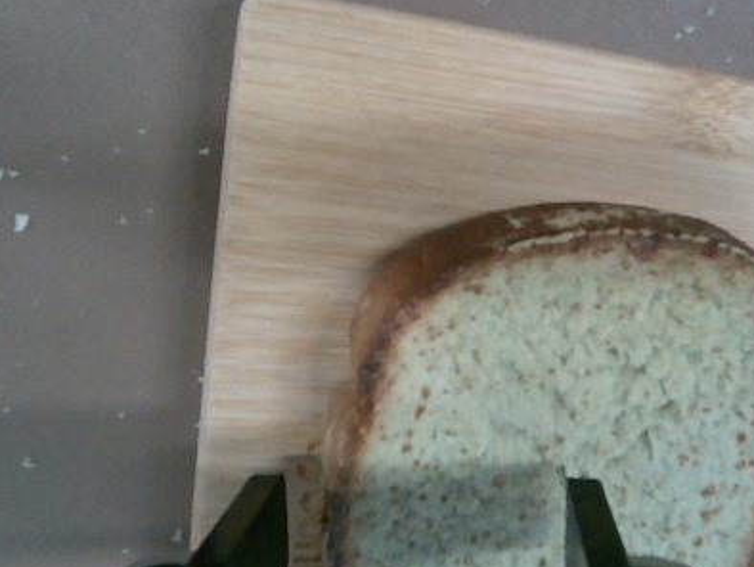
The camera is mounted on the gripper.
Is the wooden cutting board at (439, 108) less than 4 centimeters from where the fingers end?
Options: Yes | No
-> No
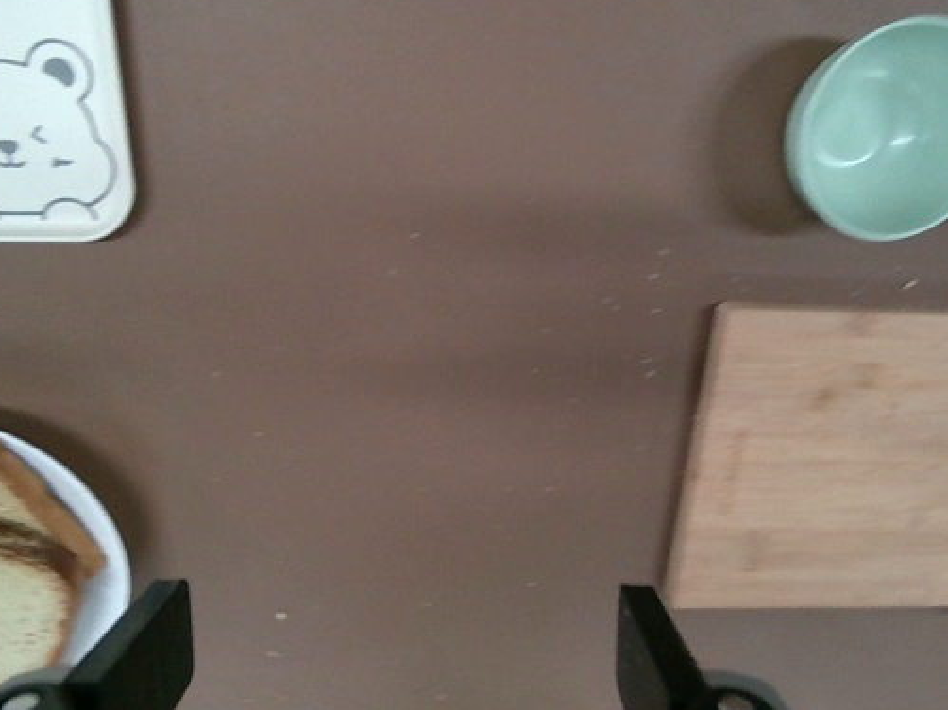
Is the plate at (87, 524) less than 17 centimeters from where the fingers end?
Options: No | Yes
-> No
